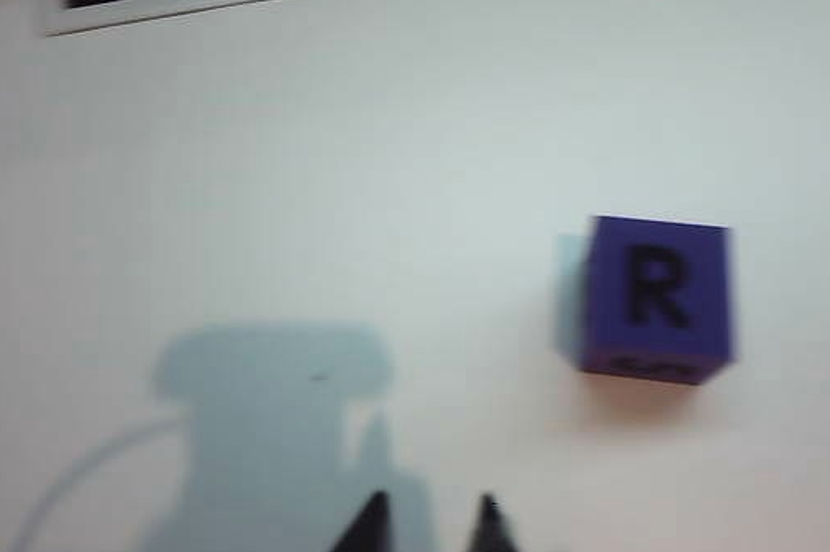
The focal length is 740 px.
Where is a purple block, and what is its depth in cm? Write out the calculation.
Pixel: (658, 284)
Edge pixels: (586, 294), (726, 307)
Span in the image = √((726 - 586)² + (307 - 294)²) = 141 px
True span ≈ 4.9 cm
Distance = focal length × true span / span in the image = 740 × 4.9 / 141 = 25.7 cm
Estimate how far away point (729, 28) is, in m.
0.368
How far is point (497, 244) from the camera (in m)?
0.324
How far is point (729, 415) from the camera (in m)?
0.298
